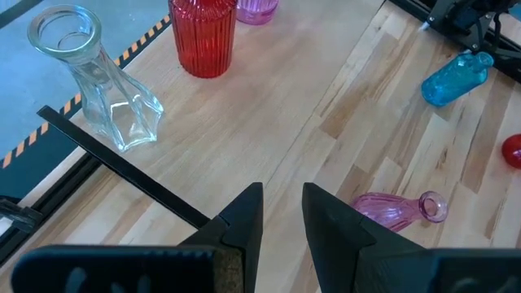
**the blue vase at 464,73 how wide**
About 0.060 m.

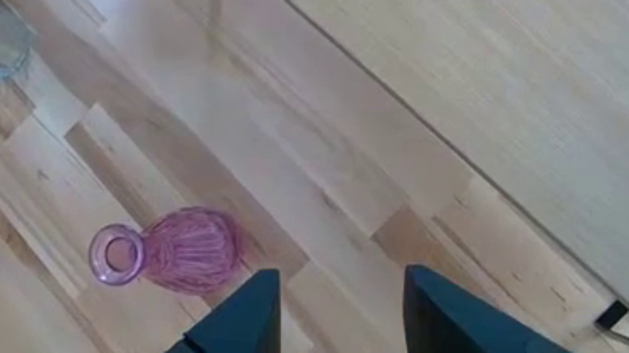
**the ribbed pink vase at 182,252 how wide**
About 0.046 m.

